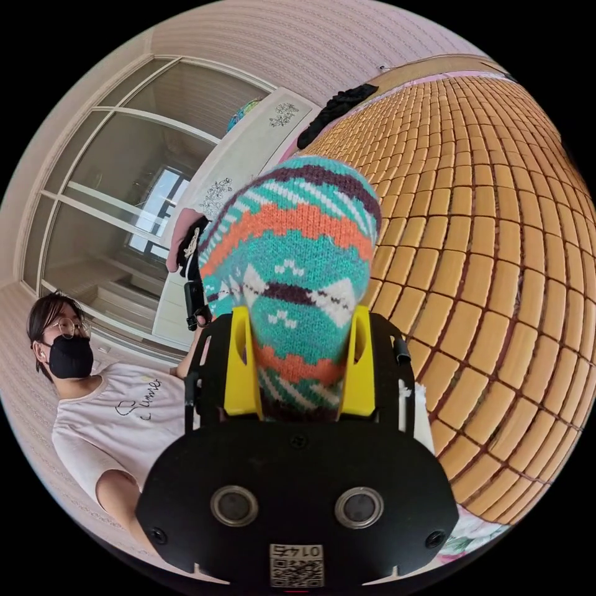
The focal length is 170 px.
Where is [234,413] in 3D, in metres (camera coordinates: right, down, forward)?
(-0.024, 0.042, 0.056)

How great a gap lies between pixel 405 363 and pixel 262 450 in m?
0.072

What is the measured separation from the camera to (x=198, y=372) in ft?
0.226

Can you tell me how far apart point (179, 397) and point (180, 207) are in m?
1.379

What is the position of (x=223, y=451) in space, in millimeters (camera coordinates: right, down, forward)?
(-23, 45, 39)

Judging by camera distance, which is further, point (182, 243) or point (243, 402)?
point (182, 243)

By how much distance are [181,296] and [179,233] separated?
839 millimetres

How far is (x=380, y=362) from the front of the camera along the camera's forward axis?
0.242 ft

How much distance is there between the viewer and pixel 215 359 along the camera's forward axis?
75 millimetres

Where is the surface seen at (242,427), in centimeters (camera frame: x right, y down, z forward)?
(-1.8, 4.0, 4.7)

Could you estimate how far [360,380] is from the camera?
67mm

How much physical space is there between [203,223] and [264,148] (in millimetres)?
1017

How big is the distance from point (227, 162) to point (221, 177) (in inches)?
5.85

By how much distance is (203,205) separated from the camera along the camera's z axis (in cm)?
113.4

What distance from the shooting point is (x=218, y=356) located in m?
0.077

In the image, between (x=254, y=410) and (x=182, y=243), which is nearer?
(x=254, y=410)

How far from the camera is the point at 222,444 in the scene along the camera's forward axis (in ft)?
0.134

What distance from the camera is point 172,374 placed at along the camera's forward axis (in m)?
0.461

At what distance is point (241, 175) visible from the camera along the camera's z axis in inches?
45.86
